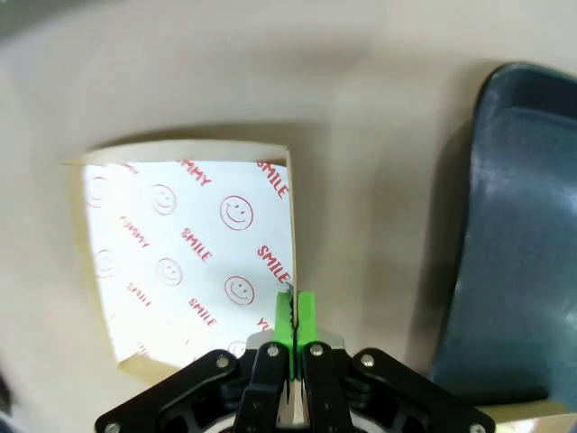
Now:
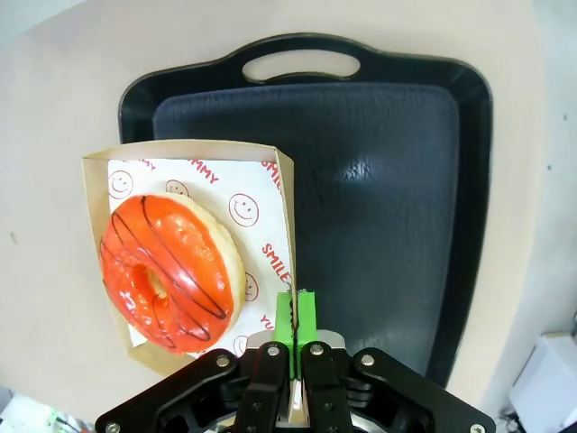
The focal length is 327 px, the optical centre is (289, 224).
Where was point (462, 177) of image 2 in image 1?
out of view
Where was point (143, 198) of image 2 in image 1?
moved
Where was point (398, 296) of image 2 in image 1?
out of view
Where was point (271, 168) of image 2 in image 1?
moved
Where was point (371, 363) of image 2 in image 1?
on the gripper
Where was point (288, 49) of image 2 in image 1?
out of view
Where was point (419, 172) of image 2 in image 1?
out of view
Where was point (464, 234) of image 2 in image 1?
out of view
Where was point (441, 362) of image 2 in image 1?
out of view
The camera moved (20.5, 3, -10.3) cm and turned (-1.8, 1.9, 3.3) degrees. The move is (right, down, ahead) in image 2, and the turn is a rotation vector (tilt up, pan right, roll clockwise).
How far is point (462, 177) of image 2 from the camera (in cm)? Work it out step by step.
Same point in image 1: out of view, so can't triangulate
Estimated depth ≈ 24.0 cm
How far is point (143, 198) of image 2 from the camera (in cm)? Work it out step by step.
Same point in image 1: it moved, so can't triangulate
Estimated depth ≈ 14.6 cm
